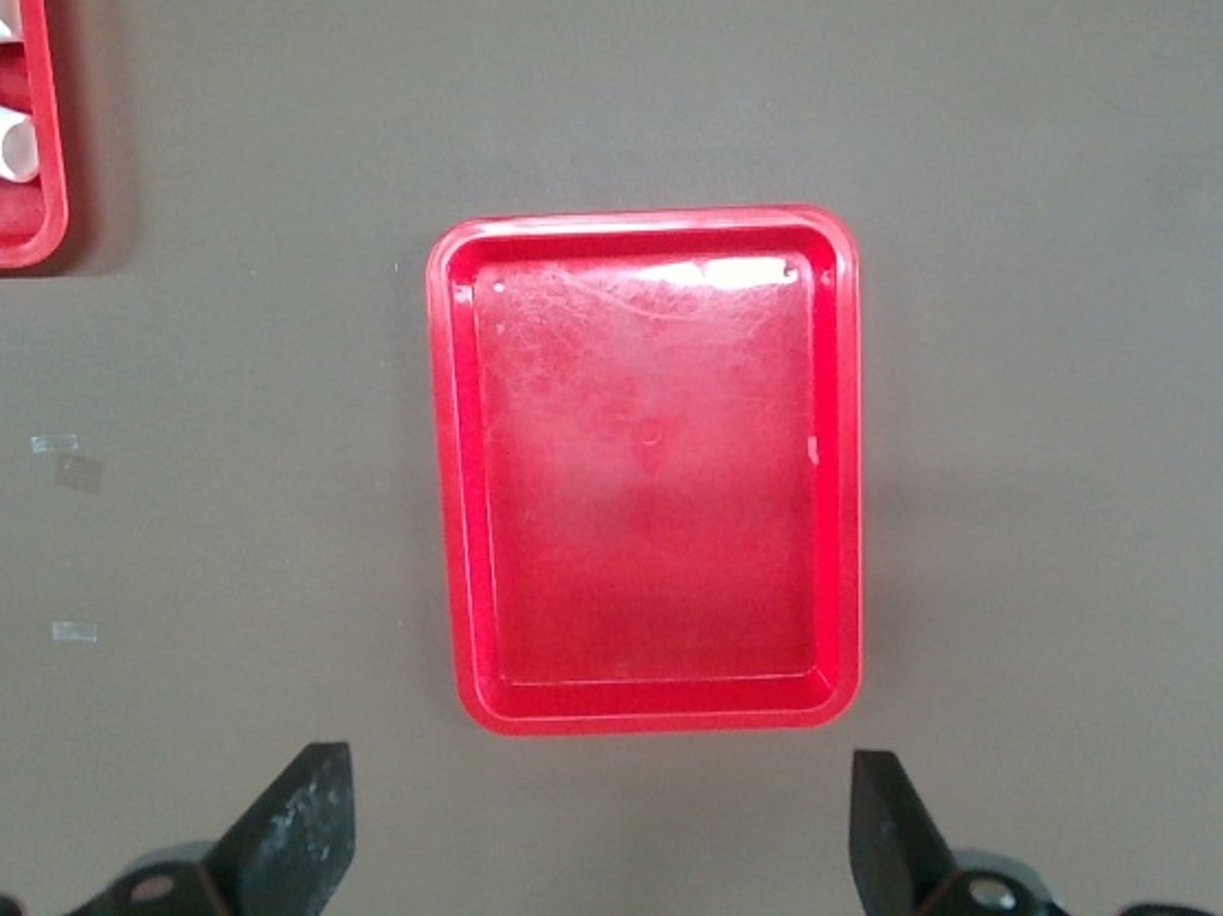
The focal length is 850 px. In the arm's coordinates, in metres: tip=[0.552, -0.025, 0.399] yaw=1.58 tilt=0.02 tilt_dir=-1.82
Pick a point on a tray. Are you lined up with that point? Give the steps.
Tray: pixel (648, 372)
Going straight down, the gripper lands at: (657, 481)
Error right in the image ≈ -0.005 m
Error up in the image ≈ 0.072 m
Image right, in the arm's axes = (cos(yaw), sin(yaw)) = (cos(1.58), sin(1.58)) = (-0.009, 1.000)
Image up, in the arm's axes = (-sin(yaw), cos(yaw)) = (-1.000, -0.009)
Move = error right * image right + error up * image up = -0.005 * (-0.009, 1.000) + 0.072 * (-1.000, -0.009) = (-0.072, -0.006) m
Goal = tip + move = (0.552, -0.025) + (-0.072, -0.006) = (0.480, -0.031) m
Distance to move = sqrt((-0.072)^2 + (-0.006)^2) = 0.072 m
Lined up (within 0.02 m)? 0.072 >= 0.02, so no
